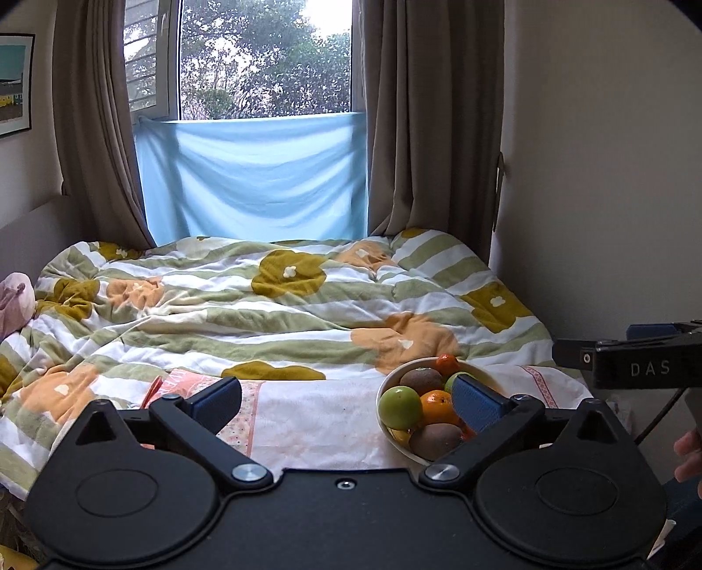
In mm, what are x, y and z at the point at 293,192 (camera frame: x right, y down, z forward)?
(-255, -547, 1517)

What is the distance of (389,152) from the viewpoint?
1.22 meters

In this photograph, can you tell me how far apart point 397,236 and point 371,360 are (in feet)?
2.47

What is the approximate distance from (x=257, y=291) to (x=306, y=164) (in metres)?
0.76

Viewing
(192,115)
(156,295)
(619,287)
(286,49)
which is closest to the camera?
(619,287)

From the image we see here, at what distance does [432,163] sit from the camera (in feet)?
4.00

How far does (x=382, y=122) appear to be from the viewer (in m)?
1.16

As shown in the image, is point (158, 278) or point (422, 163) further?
point (422, 163)

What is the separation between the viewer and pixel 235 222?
1.54 metres

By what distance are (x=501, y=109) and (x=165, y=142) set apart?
1596 mm

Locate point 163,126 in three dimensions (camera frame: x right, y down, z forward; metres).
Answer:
(-0.884, -0.863, 1.236)

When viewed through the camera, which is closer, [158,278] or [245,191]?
[158,278]

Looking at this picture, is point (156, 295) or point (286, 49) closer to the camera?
point (156, 295)

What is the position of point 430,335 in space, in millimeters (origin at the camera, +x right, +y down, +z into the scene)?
(224, 81, 849)

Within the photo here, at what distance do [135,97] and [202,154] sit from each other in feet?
1.79

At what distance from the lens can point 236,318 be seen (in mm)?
906

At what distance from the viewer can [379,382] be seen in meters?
0.50

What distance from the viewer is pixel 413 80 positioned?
1.03 meters

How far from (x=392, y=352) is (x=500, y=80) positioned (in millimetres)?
1281

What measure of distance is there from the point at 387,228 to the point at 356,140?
45.9 cm

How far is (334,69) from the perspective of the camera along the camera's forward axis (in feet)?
4.09

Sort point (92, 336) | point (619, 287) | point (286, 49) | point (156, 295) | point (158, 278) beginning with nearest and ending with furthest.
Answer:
1. point (619, 287)
2. point (92, 336)
3. point (156, 295)
4. point (158, 278)
5. point (286, 49)

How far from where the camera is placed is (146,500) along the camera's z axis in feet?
0.15
